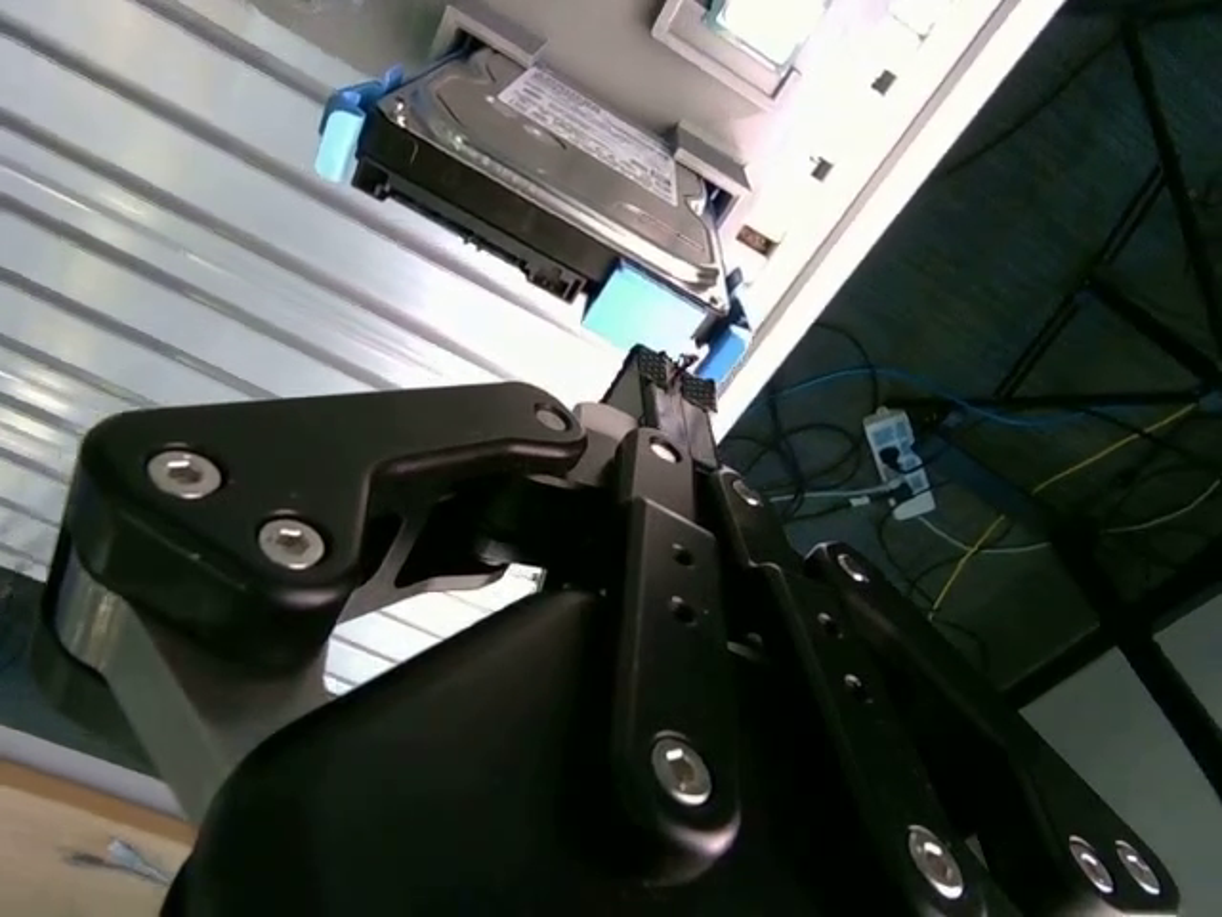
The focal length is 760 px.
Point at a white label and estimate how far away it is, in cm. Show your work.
Location: (569, 115)
Opposite edges: (515, 80), (677, 182)
Size in pixels = sqrt((677 - 515)^2 + (182 - 80)^2) = 191 px
Physical size: about 6.2 cm
Distance from the camera = focal length * physical size / size in pixels = 760 * 6.2 / 191 = 24.7 cm
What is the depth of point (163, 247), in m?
0.36
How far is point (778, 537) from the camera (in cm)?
12.0
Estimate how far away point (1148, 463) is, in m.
1.31
